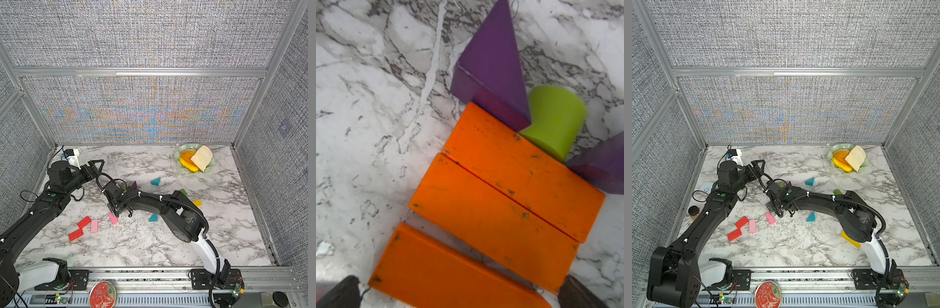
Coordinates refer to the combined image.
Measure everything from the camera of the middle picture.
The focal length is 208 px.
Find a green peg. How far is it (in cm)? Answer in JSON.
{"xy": [554, 122], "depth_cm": 10.9}
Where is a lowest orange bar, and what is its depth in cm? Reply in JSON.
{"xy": [457, 291], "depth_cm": 10.0}
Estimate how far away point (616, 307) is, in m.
0.128
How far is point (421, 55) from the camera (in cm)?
11.6
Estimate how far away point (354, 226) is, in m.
0.108
